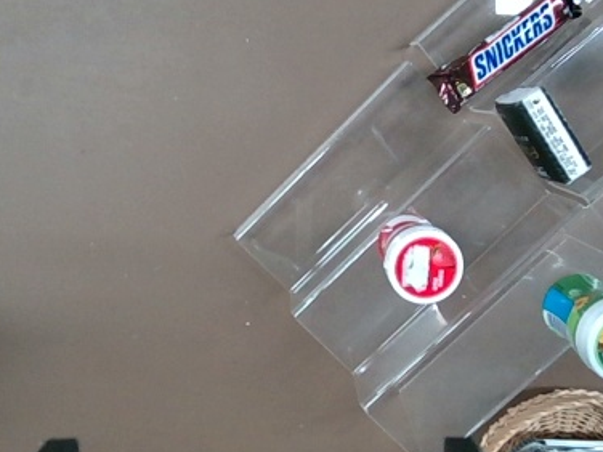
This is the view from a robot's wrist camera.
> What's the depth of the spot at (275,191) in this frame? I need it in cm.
The camera is 59.4 cm from the spot at (275,191).
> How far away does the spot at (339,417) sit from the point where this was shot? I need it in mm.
The camera is 634 mm from the spot at (339,417).
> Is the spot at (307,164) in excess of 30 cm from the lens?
yes
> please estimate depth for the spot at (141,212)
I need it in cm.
Looks like 60.1 cm.
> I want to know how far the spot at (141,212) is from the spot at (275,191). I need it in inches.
Looks like 5.0 in.
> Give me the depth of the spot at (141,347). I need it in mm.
Maybe 623 mm.
